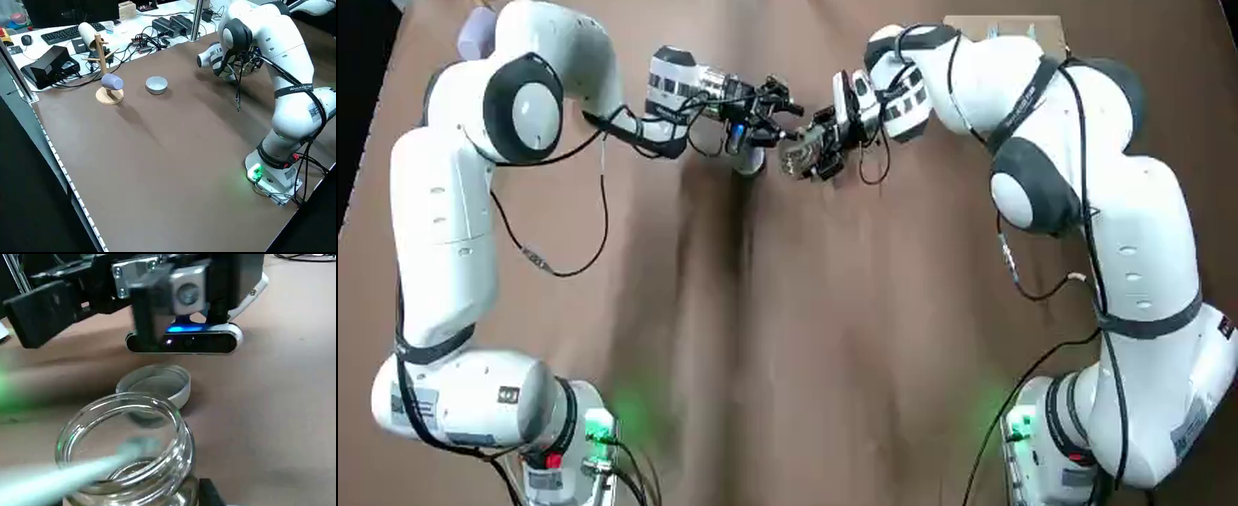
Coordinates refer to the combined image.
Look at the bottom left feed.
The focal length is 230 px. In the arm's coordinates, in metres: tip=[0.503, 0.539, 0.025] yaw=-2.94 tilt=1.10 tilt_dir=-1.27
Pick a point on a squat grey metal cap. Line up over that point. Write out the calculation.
Squat grey metal cap: at (153, 386)
Going straight down, the gripper lands at: (139, 501)
Error right in the image ≈ 0.018 m
Error up in the image ≈ 0.141 m
Image right, in the arm's axes = (cos(yaw), sin(yaw)) = (cos(-2.94), sin(-2.94)) = (-0.980, -0.200)
Image up, in the arm's axes = (-sin(yaw), cos(yaw)) = (0.200, -0.980)
Move = error right · image right + error up · image up = 0.018 · (-0.980, -0.200) + 0.141 · (0.200, -0.980) = (0.011, -0.142) m
Target = tip + move = (0.503, 0.539) + (0.011, -0.142) = (0.514, 0.397) m
Distance to move = √(0.011² + (-0.142)²) = 0.142 m
Lined up to begin with (within 0.02 m)? 0.142 ≥ 0.02, so no
